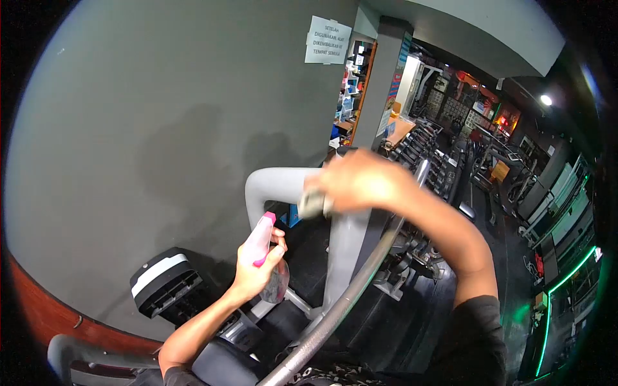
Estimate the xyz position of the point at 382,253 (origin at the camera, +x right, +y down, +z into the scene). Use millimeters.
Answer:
(154, 103, 374)

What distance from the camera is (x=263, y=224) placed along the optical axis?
27.3 centimetres

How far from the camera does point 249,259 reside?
0.27 m

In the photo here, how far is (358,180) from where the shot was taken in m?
0.22

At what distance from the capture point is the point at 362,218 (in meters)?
0.40

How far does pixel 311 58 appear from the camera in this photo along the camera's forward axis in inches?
25.00

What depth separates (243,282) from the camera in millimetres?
275

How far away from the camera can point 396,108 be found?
2.10m

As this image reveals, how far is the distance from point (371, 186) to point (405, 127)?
2266 millimetres

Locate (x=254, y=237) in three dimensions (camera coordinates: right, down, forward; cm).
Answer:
(-7.3, 4.8, 26.5)

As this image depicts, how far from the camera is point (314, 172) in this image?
273 mm

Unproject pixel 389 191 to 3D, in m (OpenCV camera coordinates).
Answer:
(0.089, -0.012, 0.201)

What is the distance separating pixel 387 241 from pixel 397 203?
227mm

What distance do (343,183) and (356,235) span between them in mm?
252

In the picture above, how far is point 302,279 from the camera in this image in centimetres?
154.1
